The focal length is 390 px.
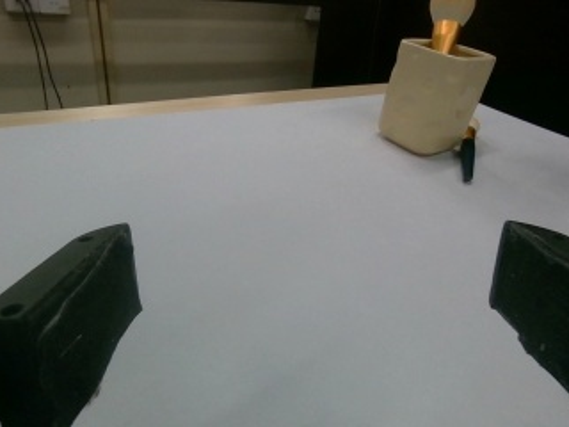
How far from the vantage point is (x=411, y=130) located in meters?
0.428

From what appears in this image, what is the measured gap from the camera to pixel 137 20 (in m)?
1.362

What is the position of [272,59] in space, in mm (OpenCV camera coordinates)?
(-54, -703, 1762)

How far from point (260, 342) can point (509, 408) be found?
5.09 inches

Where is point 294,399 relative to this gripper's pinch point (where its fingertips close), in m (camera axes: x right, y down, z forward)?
(-0.003, 0.080, 0.068)

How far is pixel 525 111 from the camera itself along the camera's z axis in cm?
98.4

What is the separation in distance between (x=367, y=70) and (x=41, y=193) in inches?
57.07

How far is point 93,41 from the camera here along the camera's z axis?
1305 mm

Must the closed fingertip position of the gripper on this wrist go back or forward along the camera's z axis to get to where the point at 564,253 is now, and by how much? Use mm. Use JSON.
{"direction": "back", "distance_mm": 36}

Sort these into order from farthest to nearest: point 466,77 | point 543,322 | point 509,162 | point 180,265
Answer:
point 509,162
point 466,77
point 180,265
point 543,322

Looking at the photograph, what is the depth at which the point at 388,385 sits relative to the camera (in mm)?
195

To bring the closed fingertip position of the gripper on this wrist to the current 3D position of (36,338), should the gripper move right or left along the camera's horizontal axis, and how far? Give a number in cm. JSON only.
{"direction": "left", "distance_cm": 4.4}

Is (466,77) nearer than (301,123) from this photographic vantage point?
Yes

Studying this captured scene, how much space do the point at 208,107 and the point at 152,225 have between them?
0.954 ft

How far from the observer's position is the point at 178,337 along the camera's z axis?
0.199 meters

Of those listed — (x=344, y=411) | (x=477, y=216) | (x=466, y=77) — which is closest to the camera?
(x=344, y=411)

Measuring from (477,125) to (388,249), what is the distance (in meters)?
0.315

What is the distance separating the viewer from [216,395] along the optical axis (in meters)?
0.177

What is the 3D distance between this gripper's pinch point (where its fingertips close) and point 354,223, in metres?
0.202

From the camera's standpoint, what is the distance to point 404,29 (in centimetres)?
133.6

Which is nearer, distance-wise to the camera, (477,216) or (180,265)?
(180,265)

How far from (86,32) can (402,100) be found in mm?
1269

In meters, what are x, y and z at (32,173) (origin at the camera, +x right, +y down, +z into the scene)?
(-0.201, -0.032, 0.302)

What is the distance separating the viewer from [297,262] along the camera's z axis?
0.261 metres

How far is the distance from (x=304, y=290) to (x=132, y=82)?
4.816 feet

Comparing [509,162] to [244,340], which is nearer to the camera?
[244,340]

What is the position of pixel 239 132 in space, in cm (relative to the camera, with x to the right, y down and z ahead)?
(-5.0, -8.9, 42.4)
